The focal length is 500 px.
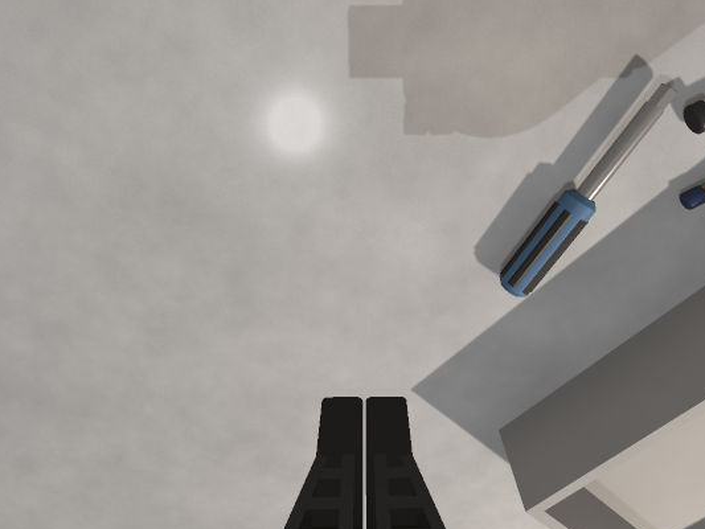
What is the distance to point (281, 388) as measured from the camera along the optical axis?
32.6 centimetres

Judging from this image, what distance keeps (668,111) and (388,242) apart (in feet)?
0.51

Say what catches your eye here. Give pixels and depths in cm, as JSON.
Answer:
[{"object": "screwdriver", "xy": [577, 204], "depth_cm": 24.5}]

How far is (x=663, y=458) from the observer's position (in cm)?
35.2

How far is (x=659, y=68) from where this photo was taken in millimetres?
230

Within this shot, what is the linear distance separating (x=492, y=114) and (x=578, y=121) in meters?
0.04

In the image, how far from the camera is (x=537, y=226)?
0.852 ft

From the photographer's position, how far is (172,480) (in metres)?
0.37

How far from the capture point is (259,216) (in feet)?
0.88

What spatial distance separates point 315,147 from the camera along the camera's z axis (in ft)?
0.82

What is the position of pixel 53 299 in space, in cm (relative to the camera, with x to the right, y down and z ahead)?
(-17.1, 2.0, 29.5)

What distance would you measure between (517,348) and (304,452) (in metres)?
0.16

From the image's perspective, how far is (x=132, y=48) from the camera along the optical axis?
23.0 centimetres

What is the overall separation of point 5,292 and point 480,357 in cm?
28.2

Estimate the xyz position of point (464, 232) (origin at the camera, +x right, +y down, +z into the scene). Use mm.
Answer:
(62, -18, 273)
